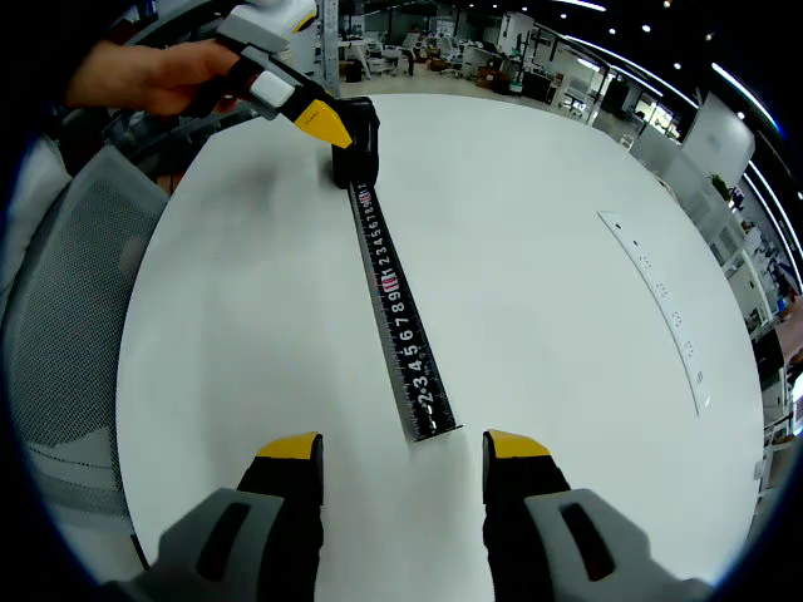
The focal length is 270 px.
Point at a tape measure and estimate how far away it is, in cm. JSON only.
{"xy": [419, 391], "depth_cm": 14.1}
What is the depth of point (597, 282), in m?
0.21
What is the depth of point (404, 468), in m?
0.13
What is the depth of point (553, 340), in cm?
18.0
